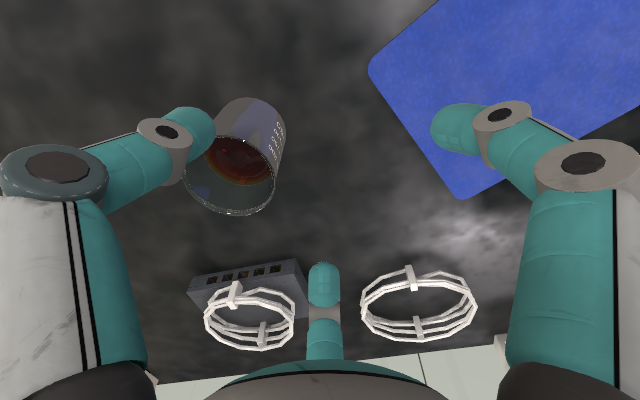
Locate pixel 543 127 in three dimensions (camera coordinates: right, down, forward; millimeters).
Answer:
(74, -24, 98)

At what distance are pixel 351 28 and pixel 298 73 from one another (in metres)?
0.059

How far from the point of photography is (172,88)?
281 mm

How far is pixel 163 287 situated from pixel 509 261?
1.691ft

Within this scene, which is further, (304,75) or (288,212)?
(288,212)

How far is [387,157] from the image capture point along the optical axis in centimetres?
32.2

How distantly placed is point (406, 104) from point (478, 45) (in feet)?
0.241

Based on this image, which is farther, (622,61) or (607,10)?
(622,61)

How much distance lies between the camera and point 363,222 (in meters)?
0.377

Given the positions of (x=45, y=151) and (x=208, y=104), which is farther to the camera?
(x=208, y=104)

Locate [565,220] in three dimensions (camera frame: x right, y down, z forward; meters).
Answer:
(0.058, 0.005, 0.069)

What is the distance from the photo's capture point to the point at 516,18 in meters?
0.242

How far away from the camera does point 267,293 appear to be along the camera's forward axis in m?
0.413

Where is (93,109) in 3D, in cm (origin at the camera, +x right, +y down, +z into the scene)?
(-22.6, -9.0, 29.4)

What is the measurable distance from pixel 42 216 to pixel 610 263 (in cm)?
12.3

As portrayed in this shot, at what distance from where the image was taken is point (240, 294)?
0.386 metres

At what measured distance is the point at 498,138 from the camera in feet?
0.349

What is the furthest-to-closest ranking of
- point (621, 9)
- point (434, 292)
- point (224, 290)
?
1. point (434, 292)
2. point (224, 290)
3. point (621, 9)

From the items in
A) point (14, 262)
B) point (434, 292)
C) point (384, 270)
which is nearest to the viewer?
point (14, 262)

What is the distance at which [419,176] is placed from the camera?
0.336 meters

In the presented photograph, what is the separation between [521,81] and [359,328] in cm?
43.4

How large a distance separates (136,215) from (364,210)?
0.288 m

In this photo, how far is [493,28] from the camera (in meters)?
0.246
